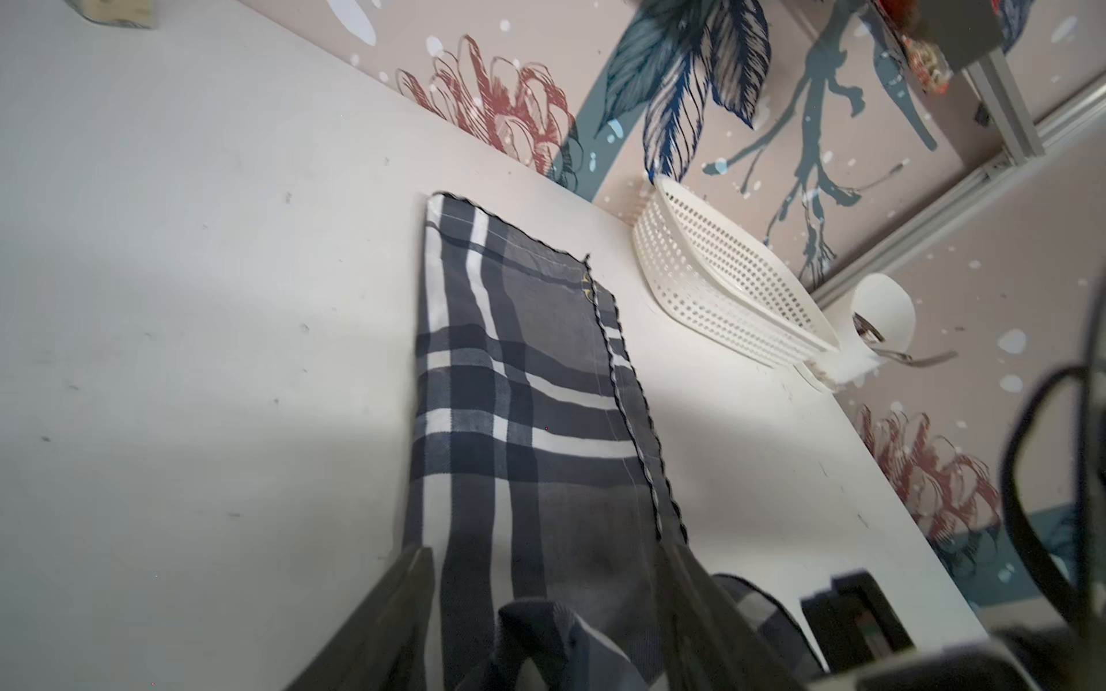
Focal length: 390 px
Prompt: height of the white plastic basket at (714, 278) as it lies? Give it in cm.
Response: 8.8 cm

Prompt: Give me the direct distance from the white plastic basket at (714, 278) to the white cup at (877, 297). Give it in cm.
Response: 42.0 cm

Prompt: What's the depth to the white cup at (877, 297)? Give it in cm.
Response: 65.2 cm

